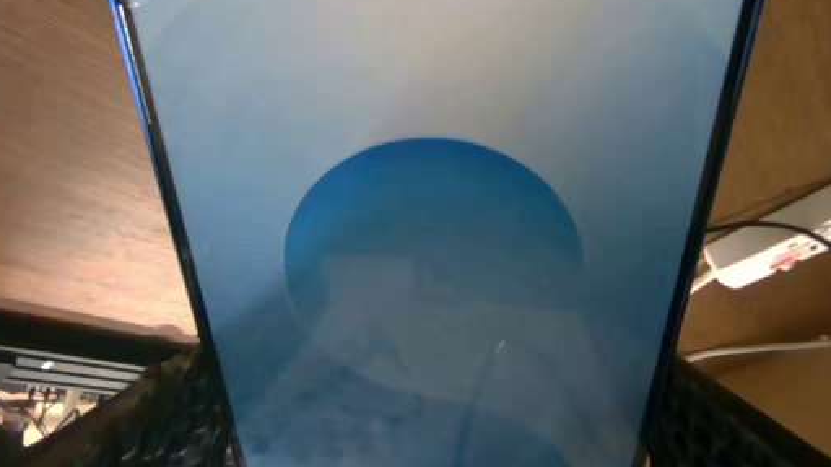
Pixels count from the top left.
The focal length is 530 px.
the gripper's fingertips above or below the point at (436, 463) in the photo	above
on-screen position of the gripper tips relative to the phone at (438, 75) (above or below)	below
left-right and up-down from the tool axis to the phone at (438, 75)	left by 0.0 cm and up by 5.7 cm
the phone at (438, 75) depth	6.4 cm
